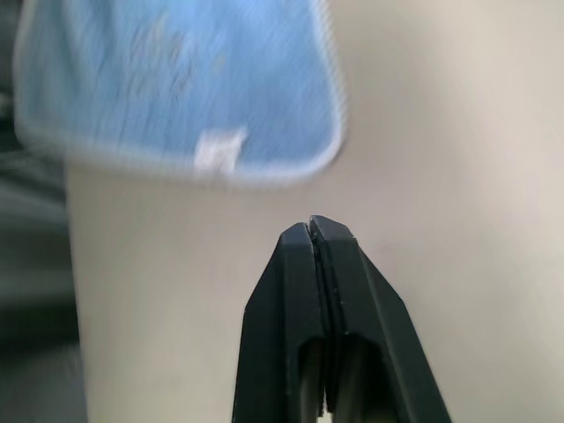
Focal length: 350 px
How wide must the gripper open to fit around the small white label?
Roughly 1.0 inches.
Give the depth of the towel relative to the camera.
Roughly 8.5 inches.
